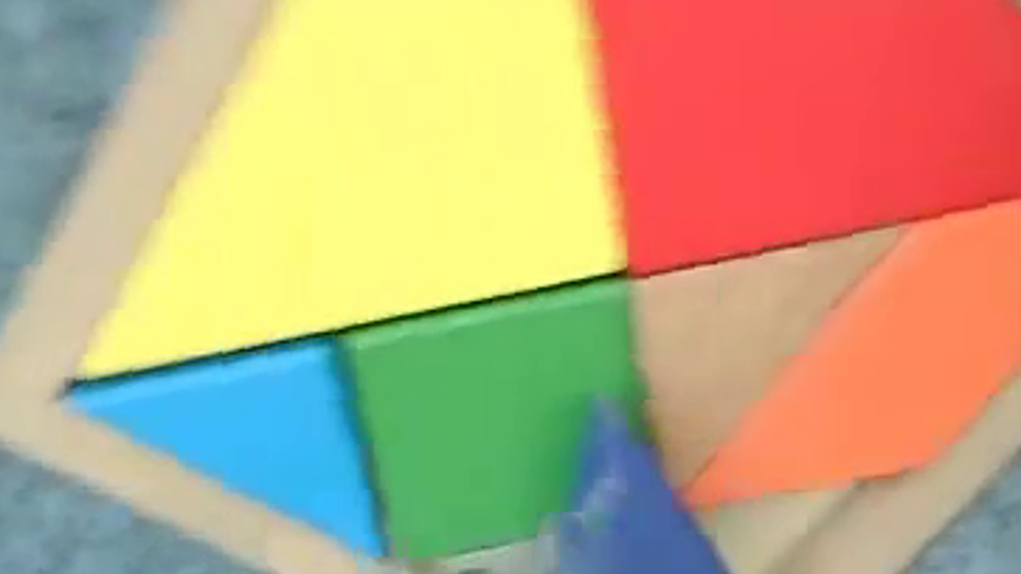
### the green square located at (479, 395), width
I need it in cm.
3.5 cm

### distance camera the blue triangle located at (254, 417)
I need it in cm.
16.2 cm

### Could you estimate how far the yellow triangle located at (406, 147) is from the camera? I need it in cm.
14.5 cm

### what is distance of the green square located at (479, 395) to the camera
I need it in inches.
6.3 in

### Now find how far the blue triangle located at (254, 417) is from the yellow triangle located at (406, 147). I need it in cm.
4.0 cm

